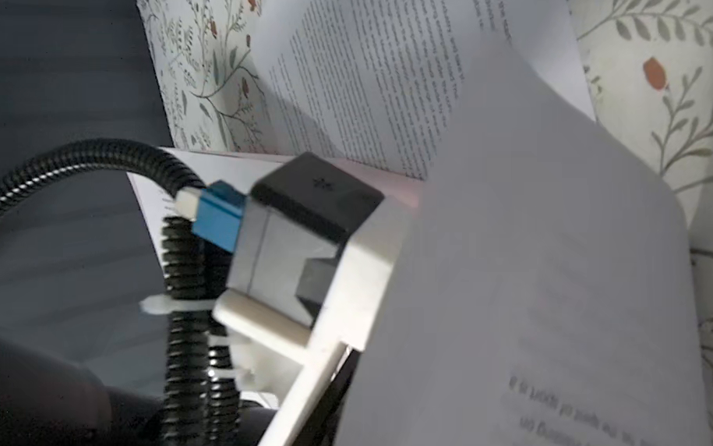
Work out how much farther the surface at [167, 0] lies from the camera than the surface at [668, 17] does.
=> 0.502 m.
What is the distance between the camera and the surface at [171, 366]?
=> 0.152 m.
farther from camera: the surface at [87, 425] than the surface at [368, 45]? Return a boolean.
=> False
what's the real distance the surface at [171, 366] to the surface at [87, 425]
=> 0.043 m.
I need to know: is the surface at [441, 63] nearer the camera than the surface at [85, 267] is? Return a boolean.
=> True
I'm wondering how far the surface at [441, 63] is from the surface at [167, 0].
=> 0.482 m.
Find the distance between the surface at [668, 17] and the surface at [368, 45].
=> 0.178 m.
